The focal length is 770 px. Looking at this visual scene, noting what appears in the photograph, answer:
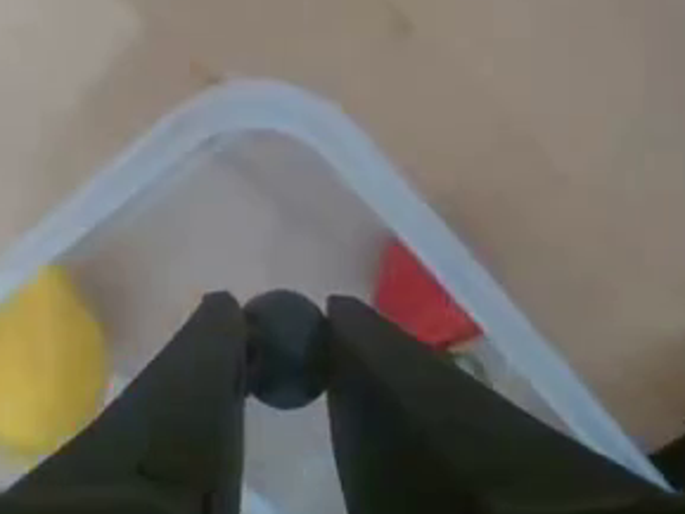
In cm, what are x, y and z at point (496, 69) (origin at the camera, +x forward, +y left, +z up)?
(20.6, -3.9, 4.9)

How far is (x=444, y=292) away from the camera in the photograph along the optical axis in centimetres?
21.4

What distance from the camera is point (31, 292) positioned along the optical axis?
0.211 meters

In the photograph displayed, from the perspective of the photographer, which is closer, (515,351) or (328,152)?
(328,152)

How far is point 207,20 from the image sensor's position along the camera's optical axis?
0.647ft

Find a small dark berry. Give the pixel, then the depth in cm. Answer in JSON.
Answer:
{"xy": [283, 344], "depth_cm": 10.0}

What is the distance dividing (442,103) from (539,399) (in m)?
0.101

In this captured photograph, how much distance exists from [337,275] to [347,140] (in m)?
0.043

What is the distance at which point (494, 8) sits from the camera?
7.78 inches

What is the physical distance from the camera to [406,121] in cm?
21.2

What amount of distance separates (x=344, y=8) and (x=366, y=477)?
0.140 m

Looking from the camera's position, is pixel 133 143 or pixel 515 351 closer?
pixel 133 143

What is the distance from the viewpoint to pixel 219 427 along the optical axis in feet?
0.216

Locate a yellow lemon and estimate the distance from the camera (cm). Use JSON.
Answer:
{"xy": [34, 356], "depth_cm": 20.9}

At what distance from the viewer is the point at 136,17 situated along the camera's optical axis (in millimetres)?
196

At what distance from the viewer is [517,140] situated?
0.215m

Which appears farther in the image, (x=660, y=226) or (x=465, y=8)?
(x=660, y=226)

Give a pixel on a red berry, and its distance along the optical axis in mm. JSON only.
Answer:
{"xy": [423, 294], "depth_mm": 213}

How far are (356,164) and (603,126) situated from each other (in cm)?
6.5

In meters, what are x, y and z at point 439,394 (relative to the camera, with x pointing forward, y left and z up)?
(0.074, -0.008, -0.012)
